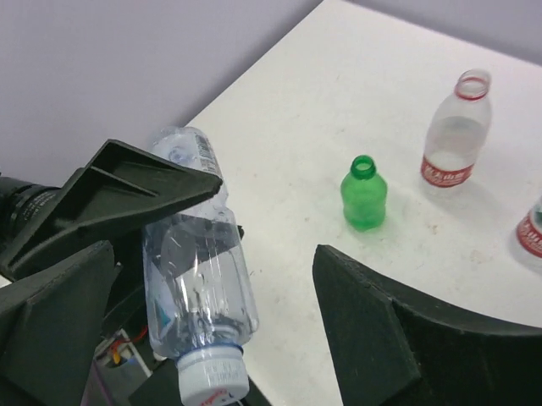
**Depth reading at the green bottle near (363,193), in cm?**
48.3

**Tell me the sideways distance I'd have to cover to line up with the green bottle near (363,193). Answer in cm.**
right by 19.4

